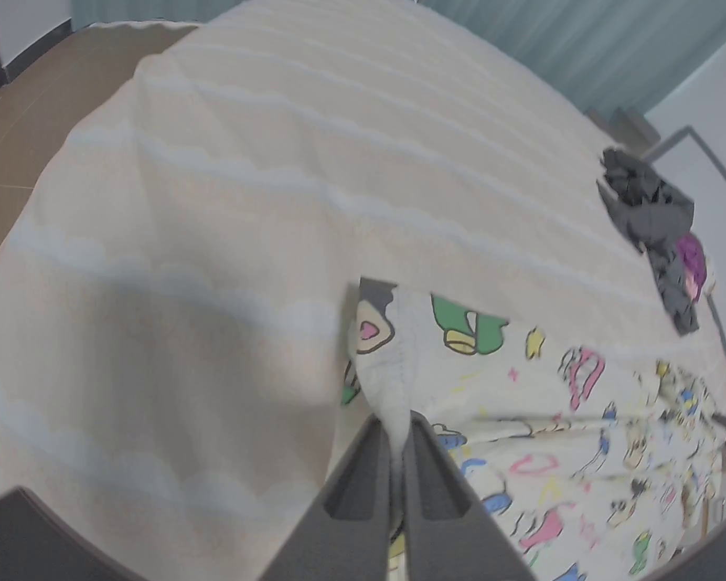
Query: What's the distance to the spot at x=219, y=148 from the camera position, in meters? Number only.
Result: 0.141
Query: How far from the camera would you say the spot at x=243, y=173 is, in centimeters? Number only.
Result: 14.0
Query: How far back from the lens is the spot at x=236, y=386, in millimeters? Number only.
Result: 100
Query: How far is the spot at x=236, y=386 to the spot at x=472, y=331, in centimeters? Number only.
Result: 10.8
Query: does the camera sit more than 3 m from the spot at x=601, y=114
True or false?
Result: False.
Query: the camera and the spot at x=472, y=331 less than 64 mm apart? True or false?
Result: False.
